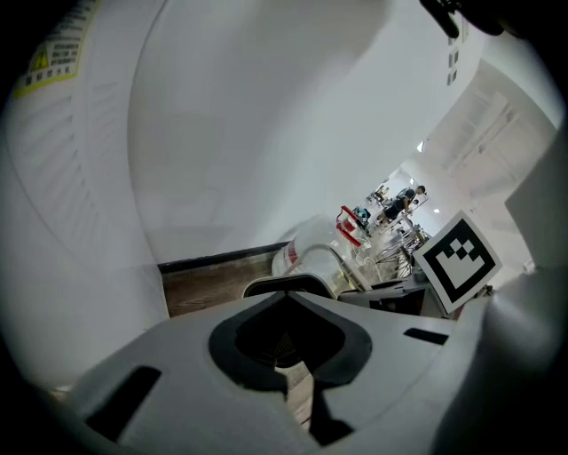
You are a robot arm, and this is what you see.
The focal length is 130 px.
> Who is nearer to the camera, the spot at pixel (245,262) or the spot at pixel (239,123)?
the spot at pixel (239,123)
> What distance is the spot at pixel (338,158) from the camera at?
roughly 41.2cm
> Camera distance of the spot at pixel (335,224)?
roughly 55.5cm
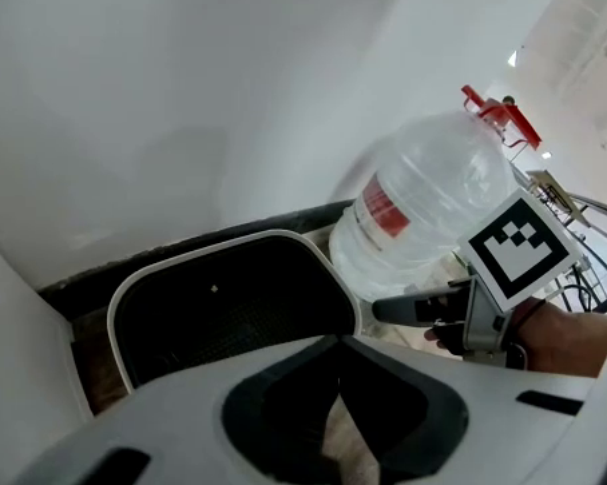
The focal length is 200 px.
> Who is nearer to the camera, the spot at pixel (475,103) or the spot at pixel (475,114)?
the spot at pixel (475,114)
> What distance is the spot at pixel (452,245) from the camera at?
roughly 34.2cm
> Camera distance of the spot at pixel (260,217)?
roughly 39.7cm
